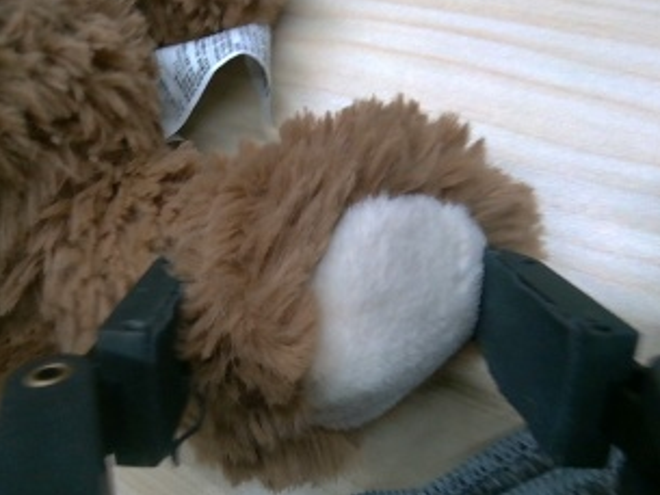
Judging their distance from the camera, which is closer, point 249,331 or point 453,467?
point 249,331

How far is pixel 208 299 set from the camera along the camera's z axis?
0.078m

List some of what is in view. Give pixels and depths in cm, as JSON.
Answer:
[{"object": "sewn-in label", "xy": [204, 70], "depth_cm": 14.0}]

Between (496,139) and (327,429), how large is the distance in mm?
97

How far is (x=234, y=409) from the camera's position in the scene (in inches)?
3.24

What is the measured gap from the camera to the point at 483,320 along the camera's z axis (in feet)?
0.305

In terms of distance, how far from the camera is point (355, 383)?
0.082 meters

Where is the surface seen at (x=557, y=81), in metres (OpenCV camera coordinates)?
(0.067, -0.049, 0.143)

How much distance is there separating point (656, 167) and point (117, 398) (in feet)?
0.464

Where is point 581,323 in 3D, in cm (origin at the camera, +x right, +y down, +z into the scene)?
(3.6, 1.1, 6.9)

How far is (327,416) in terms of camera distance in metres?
0.087

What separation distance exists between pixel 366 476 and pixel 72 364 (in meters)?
0.083

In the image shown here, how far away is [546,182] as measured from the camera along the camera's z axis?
0.441ft

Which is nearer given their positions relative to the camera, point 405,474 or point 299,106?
point 405,474

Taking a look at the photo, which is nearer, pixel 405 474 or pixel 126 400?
pixel 126 400

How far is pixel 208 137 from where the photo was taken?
0.157 metres

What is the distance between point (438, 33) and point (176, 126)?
8.9 cm

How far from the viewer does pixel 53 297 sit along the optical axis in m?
0.088
